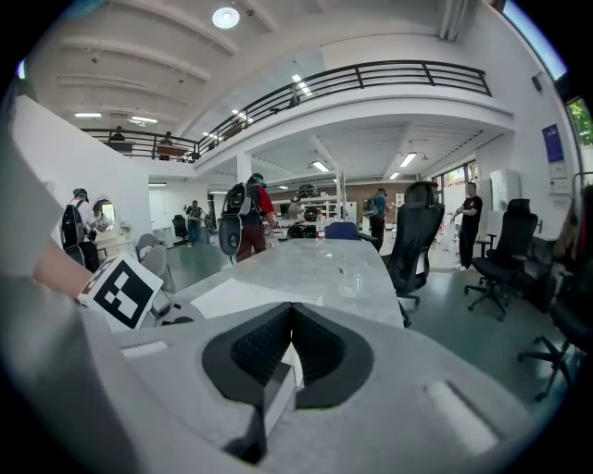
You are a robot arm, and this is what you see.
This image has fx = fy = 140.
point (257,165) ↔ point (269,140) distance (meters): 1.60
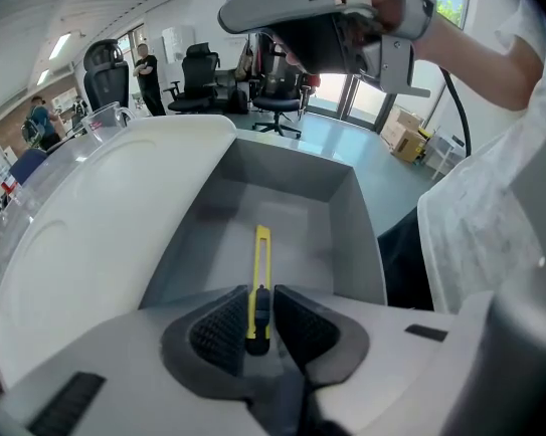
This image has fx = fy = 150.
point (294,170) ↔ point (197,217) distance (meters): 0.11
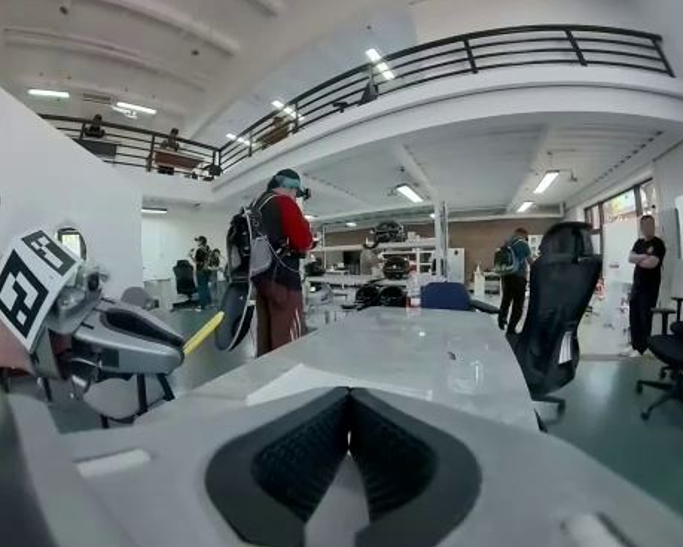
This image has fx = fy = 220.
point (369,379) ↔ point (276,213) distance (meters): 1.14
